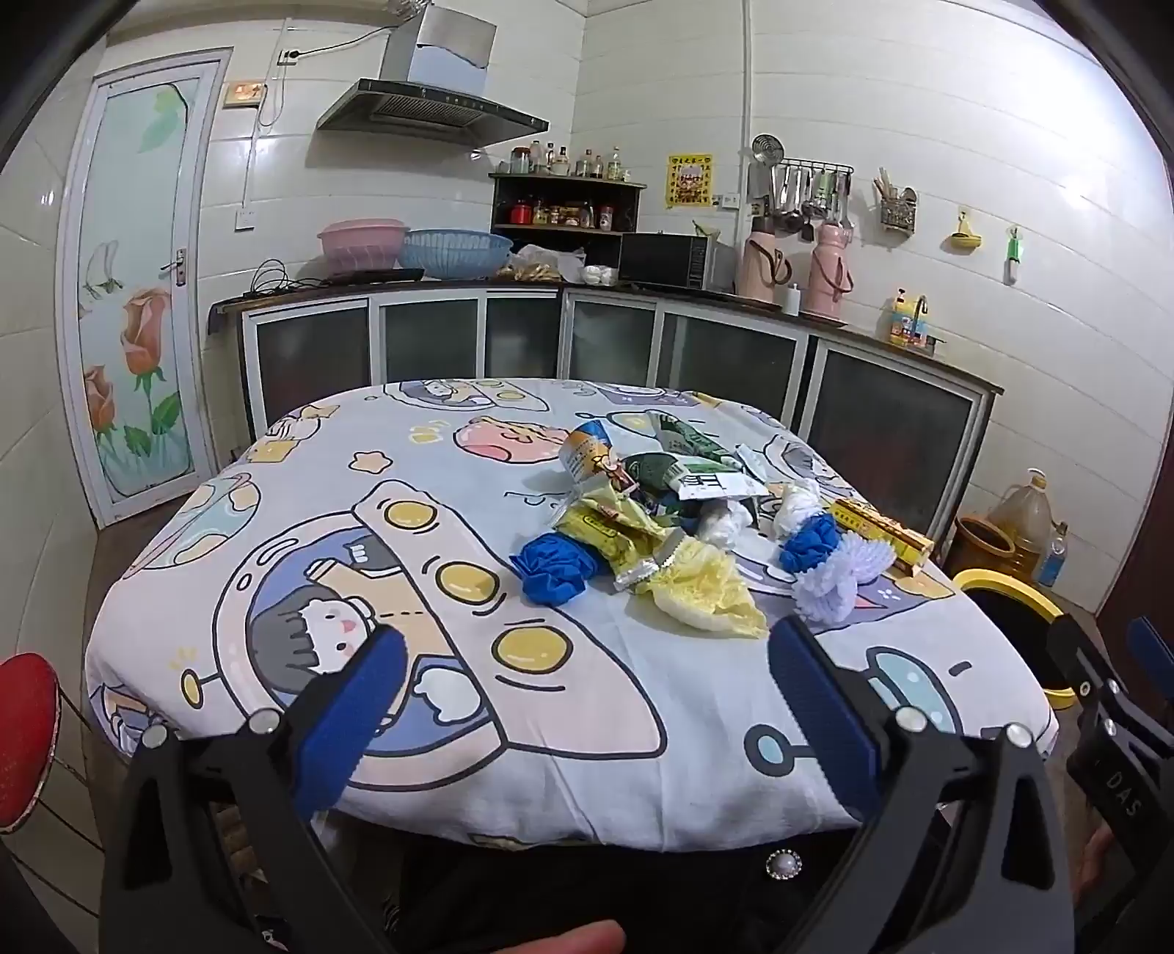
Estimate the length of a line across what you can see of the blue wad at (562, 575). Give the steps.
Physical size: about 5.1 cm
Opposite edges: (536, 538), (577, 596)
Size in the image = sqrt((577 - 536)^2 + (596 - 538)^2) = 71 px
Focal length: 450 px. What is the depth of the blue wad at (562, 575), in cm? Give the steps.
Depth = focal length * physical size / size in the image = 450 * 5.1 / 71 = 32.3 cm
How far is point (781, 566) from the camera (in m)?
0.38
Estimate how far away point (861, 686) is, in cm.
7.4
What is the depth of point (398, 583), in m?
0.30
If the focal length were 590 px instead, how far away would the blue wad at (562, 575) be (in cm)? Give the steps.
Depth = focal length * physical size / size in the image = 590 * 5.1 / 71 = 42.4 cm
